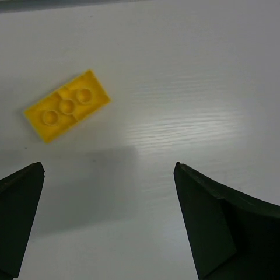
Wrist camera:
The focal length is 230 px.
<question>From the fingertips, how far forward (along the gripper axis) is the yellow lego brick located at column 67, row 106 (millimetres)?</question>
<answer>Around 56 mm forward.</answer>
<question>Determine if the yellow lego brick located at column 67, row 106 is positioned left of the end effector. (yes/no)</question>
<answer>yes</answer>
